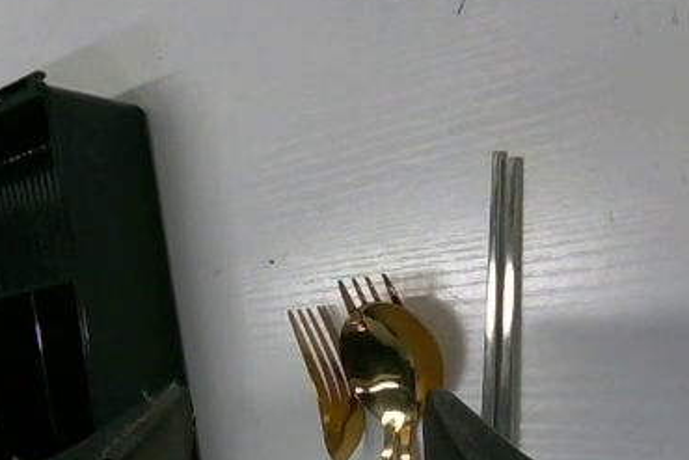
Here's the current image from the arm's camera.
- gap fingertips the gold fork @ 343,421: 119 mm.
